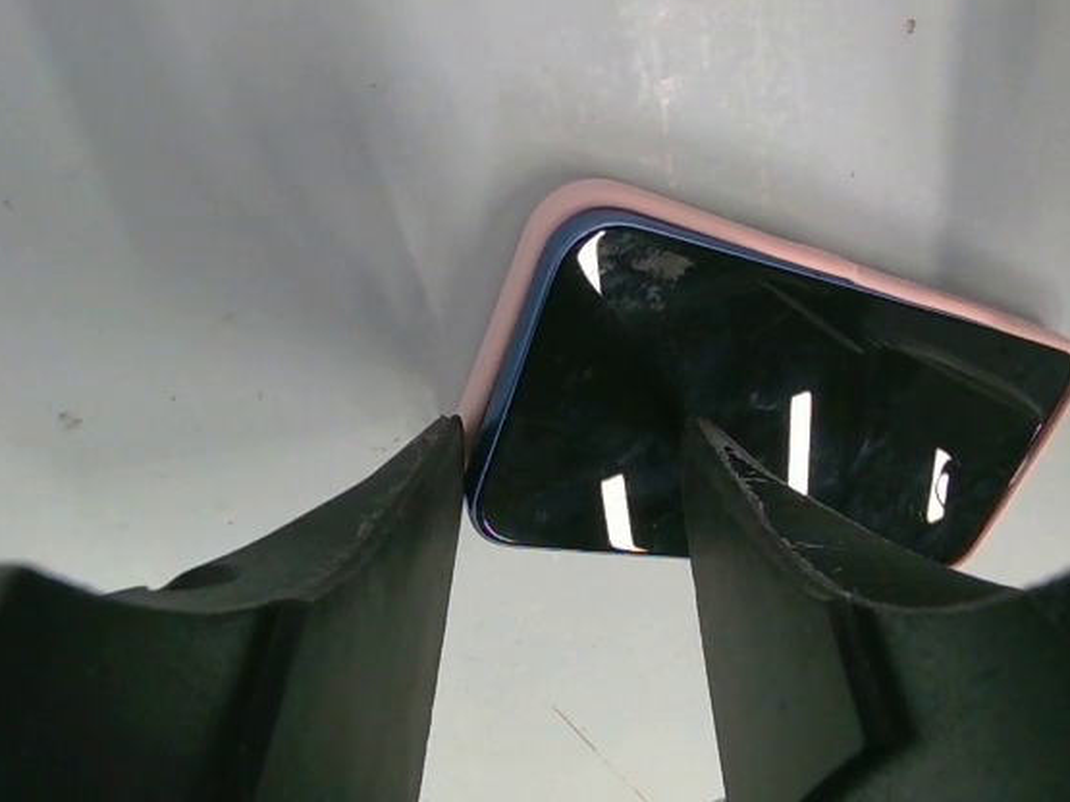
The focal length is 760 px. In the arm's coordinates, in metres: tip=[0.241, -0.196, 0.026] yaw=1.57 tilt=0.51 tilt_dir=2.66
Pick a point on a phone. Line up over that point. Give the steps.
Phone: pixel (905, 401)
Going straight down, the gripper lands at: (570, 427)
Error right in the image ≈ 0.082 m
Error up in the image ≈ -0.008 m (measured in the arm's xy plane; from this camera angle, the point appears above the landing spot)
Image right, in the arm's axes = (cos(yaw), sin(yaw)) = (cos(1.57), sin(1.57)) = (0.001, 1.000)
Image up, in the arm's axes = (-sin(yaw), cos(yaw)) = (-1.000, 0.001)
Move = error right × image right + error up × image up = 0.082 × (0.001, 1.000) + (-0.008) × (-1.000, 0.001) = (0.008, 0.082) m
Target = tip + move = (0.241, -0.196) + (0.008, 0.082) = (0.249, -0.114) m
Distance to move = √(0.008² + 0.082²) = 0.082 m
Lined up already (within 0.02 m)? 0.082 ≥ 0.02, so no
